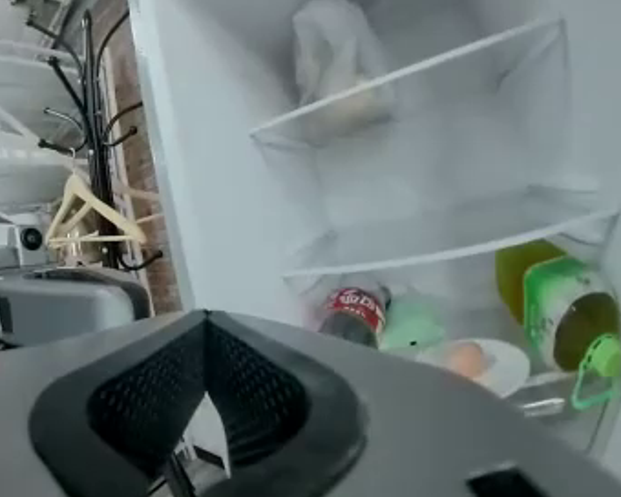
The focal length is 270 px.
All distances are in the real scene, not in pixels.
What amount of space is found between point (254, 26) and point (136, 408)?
50.8 centimetres

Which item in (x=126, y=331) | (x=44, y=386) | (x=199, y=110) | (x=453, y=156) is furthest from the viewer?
(x=453, y=156)

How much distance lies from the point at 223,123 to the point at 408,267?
0.47 meters

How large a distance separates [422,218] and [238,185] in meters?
0.40

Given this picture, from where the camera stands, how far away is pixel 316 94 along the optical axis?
0.43 m

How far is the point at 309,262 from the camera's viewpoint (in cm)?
48.8

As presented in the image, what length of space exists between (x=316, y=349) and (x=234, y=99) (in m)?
0.35

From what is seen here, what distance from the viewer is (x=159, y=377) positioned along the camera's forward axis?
0.250ft

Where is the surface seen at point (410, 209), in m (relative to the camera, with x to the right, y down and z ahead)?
(0.204, -0.074, 0.578)

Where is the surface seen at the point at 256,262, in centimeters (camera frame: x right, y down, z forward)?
(-6.4, 1.8, 33.6)

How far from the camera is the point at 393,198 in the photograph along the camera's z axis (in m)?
0.58

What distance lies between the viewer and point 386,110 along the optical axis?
1.493ft

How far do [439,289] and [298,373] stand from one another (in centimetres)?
56.9

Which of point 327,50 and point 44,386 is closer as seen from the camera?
point 44,386

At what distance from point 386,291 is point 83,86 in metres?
0.84

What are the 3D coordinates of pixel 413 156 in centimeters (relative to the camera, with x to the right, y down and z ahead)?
(21.3, -17.3, 54.7)

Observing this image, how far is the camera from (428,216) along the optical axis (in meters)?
0.57

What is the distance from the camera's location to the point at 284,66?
49.4 cm

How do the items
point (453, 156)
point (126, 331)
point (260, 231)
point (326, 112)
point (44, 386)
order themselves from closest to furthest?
point (44, 386) → point (126, 331) → point (260, 231) → point (326, 112) → point (453, 156)

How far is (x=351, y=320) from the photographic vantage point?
40.9cm

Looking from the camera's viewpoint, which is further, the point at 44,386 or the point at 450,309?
the point at 450,309

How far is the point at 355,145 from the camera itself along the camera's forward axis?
1.884ft

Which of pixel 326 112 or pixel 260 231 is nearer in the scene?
pixel 260 231
